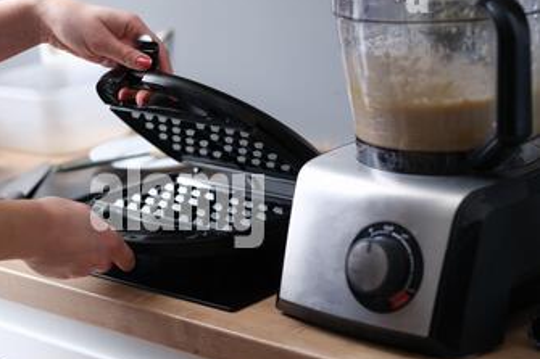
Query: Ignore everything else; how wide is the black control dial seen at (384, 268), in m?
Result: Approximately 0.06m.
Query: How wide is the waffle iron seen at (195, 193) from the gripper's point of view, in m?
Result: Approximately 0.23m.
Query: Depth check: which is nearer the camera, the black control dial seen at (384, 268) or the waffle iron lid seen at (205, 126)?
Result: The black control dial.
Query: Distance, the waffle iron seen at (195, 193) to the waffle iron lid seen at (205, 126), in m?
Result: Approximately 0.09m.
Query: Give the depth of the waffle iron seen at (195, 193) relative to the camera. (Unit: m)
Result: Approximately 1.70m.
